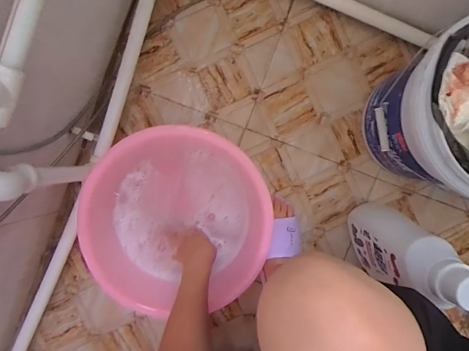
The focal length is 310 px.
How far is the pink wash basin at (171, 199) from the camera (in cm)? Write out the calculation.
Endpoints: (78, 222), (274, 222)
Real size ~ 38.1 cm
Size in pixels = 274 - 78 = 196 px
Distance from the camera = focal length * real size / size in pixels = 310 * 38.1 / 196 = 60.3 cm
